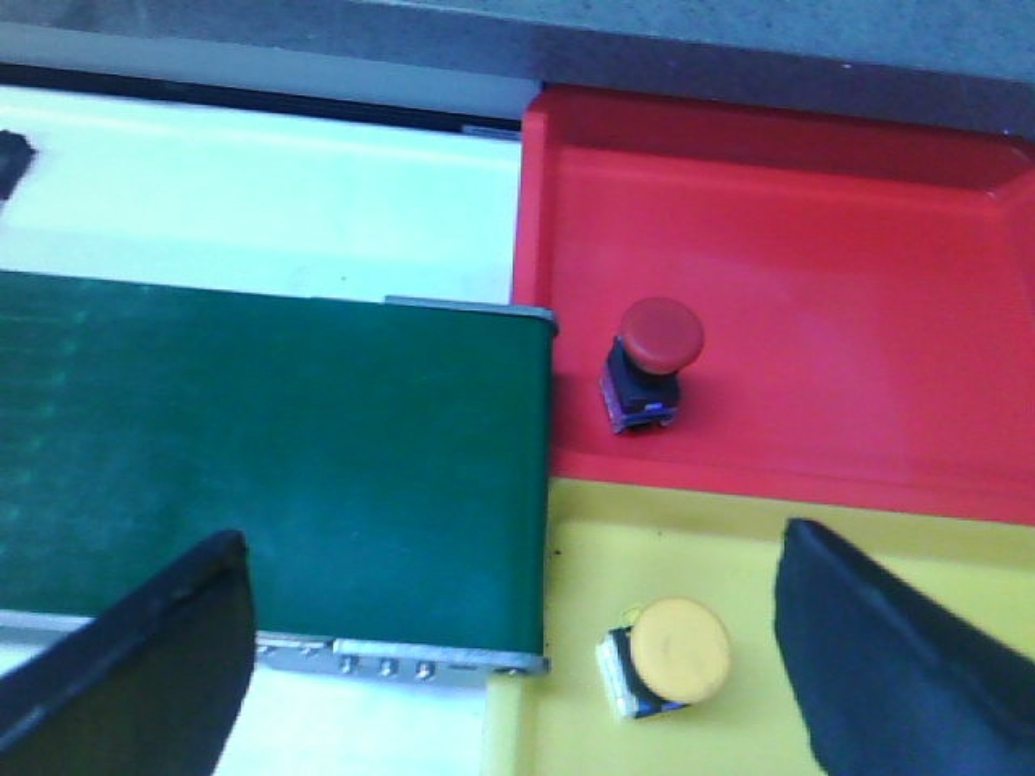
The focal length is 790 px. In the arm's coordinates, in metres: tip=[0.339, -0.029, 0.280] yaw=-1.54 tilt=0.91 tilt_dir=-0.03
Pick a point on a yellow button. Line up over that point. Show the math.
Yellow button: pixel (676, 642)
Where the gripper would land: (491, 765)
Gap right in the image ≈ 0.067 m
Gap up in the image ≈ 0.035 m
Image right, in the arm's axes = (cos(yaw), sin(yaw)) = (cos(-1.54), sin(-1.54)) = (0.031, -1.000)
Image up, in the arm's axes = (-sin(yaw), cos(yaw)) = (1.000, 0.031)
Move = gap right × image right + gap up × image up = 0.067 × (0.031, -1.000) + 0.035 × (1.000, 0.031) = (0.037, -0.066) m
New position = tip + move = (0.339, -0.029) + (0.037, -0.066) = (0.376, -0.095) m
Length of the move = √(0.037² + (-0.066)²) = 0.076 m
Lined up before moving (within 0.02 m)? 0.076 ≥ 0.02, so no
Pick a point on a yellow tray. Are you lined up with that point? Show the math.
Yellow tray: pixel (631, 545)
Where the gripper would land: (491, 765)
Gap right in the image ≈ 0.068 m
Gap up in the image ≈ 0.096 m
Image right, in the arm's axes = (cos(yaw), sin(yaw)) = (cos(-1.54), sin(-1.54)) = (0.031, -1.000)
Image up, in the arm's axes = (-sin(yaw), cos(yaw)) = (1.000, 0.031)
Move = gap right × image right + gap up × image up = 0.068 × (0.031, -1.000) + 0.096 × (1.000, 0.031) = (0.098, -0.065) m
New position = tip + move = (0.339, -0.029) + (0.098, -0.065) = (0.437, -0.094) m
Length of the move = √(0.098² + (-0.065)²) = 0.118 m
Lined up (within 0.02 m)? 0.118 ≥ 0.02, so no
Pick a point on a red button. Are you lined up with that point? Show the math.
Red button: pixel (663, 332)
Where the gripper would land: (491, 765)
Gap right in the image ≈ 0.075 m
Gap up in the image ≈ 0.165 m
Image right, in the arm's axes = (cos(yaw), sin(yaw)) = (cos(-1.54), sin(-1.54)) = (0.031, -1.000)
Image up, in the arm's axes = (-sin(yaw), cos(yaw)) = (1.000, 0.031)
Move = gap right × image right + gap up × image up = 0.075 × (0.031, -1.000) + 0.165 × (1.000, 0.031) = (0.167, -0.070) m
New position = tip + move = (0.339, -0.029) + (0.167, -0.070) = (0.506, -0.099) m
Length of the move = √(0.167² + (-0.070)²) = 0.181 m
Lined up (within 0.02 m)? 0.181 ≥ 0.02, so no
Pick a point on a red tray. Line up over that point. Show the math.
Red tray: pixel (849, 257)
Where the gripper would land: (491, 765)
Gap right in the image ≈ 0.214 m
Gap up in the image ≈ 0.273 m
Image right, in the arm's axes = (cos(yaw), sin(yaw)) = (cos(-1.54), sin(-1.54)) = (0.031, -1.000)
Image up, in the arm's axes = (-sin(yaw), cos(yaw)) = (1.000, 0.031)
Move = gap right × image right + gap up × image up = 0.214 × (0.031, -1.000) + 0.273 × (1.000, 0.031) = (0.280, -0.206) m
New position = tip + move = (0.339, -0.029) + (0.280, -0.206) = (0.619, -0.235) m
Length of the move = √(0.280² + (-0.206)²) = 0.348 m
Lined up before moving (within 0.02 m)? 0.348 ≥ 0.02, so no
